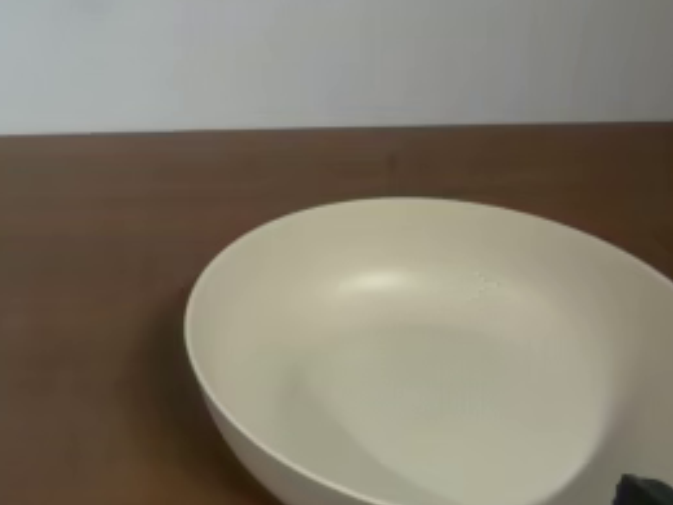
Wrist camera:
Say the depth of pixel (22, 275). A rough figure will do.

Approximately 437 millimetres.

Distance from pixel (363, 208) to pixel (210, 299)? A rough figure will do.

Approximately 108 millimetres.

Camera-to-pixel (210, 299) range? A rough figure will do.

Approximately 371 millimetres.

